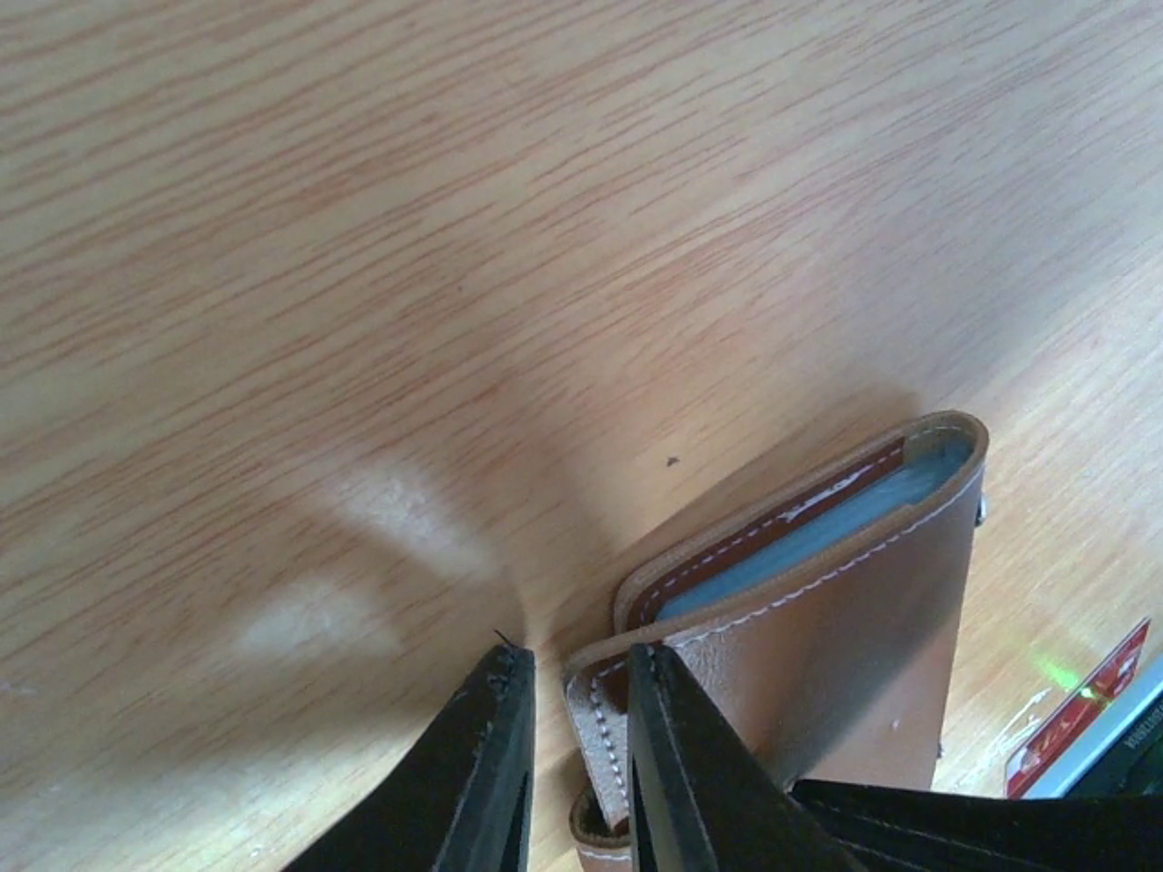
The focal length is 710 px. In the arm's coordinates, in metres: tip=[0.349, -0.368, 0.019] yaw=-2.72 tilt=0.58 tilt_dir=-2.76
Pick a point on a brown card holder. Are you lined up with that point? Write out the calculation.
Brown card holder: pixel (813, 627)
Going straight down, the gripper lands at: (580, 682)
Gap right in the picture: about 0.034 m
Gap up in the picture: about 0.000 m
Picture right, in the arm's axes = (cos(yaw), sin(yaw)) = (cos(-2.72), sin(-2.72)) = (-0.912, -0.409)
Picture up, in the arm's axes = (-sin(yaw), cos(yaw)) = (0.409, -0.912)
Move = gap right * picture right + gap up * picture up = 0.034 * (-0.912, -0.409) + 0.000 * (0.409, -0.912) = (-0.031, -0.014) m
Goal = tip + move = (0.349, -0.368) + (-0.031, -0.014) = (0.318, -0.382) m
Distance to move = sqrt((-0.031)^2 + (-0.014)^2) = 0.034 m
Lined up (within 0.02 m)? 0.034 >= 0.02, so no
